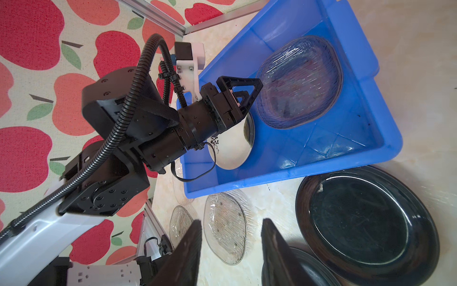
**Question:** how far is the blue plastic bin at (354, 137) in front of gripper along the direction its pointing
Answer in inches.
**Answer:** 5.7

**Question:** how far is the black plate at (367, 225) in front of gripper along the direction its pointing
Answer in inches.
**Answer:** 3.1

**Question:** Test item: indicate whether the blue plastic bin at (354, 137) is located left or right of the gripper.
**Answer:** right

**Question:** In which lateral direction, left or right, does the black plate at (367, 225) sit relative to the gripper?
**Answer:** right

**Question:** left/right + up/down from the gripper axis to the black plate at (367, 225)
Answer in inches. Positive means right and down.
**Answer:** 7.4, 4.4

